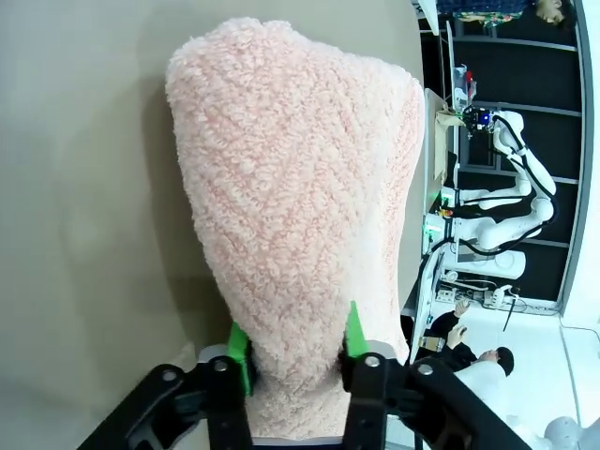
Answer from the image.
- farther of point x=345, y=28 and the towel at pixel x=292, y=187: point x=345, y=28
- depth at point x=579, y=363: 2.735 m
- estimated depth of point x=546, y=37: 2.856 m
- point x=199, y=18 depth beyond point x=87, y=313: 0.025 m
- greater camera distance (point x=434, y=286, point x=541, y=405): point x=541, y=405
